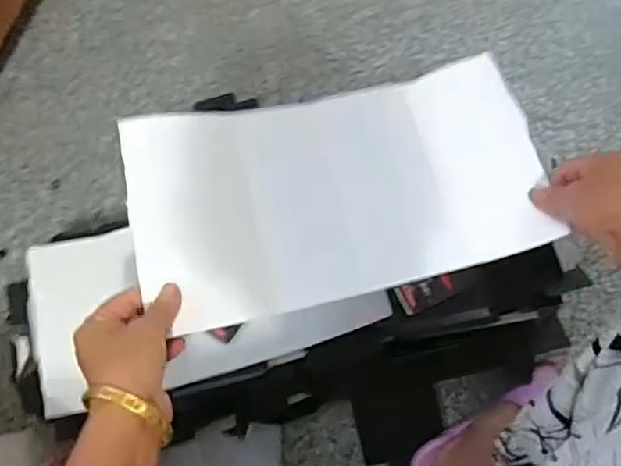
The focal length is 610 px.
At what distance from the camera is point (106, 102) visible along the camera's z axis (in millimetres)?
858

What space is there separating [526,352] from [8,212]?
676 mm

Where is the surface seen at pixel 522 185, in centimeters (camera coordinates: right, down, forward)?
(17.9, -4.0, 51.8)

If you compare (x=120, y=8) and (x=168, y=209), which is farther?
(x=120, y=8)

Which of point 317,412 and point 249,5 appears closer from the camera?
point 317,412

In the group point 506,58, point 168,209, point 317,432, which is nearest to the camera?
point 168,209

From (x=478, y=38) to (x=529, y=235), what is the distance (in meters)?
0.462

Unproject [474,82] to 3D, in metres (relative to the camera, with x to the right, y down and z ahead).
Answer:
(0.144, -0.132, 0.540)

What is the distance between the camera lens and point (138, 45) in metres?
0.890

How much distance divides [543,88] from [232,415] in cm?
59.9

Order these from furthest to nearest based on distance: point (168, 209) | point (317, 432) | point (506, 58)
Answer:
1. point (506, 58)
2. point (317, 432)
3. point (168, 209)

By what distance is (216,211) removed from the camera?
49.6cm

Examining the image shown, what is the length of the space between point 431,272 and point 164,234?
22.5 centimetres

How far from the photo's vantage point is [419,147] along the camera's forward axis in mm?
537

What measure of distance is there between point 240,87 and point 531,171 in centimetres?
47.1

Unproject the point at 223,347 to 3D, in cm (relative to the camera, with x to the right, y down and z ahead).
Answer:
(-8.7, 11.4, 61.0)

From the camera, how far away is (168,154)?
1.589ft

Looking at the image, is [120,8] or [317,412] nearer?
[317,412]

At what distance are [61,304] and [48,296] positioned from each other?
0.016 metres

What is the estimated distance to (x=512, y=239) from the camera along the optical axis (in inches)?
20.29

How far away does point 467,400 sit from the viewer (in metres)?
0.714

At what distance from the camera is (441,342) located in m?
0.717

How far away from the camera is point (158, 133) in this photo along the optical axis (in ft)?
1.590
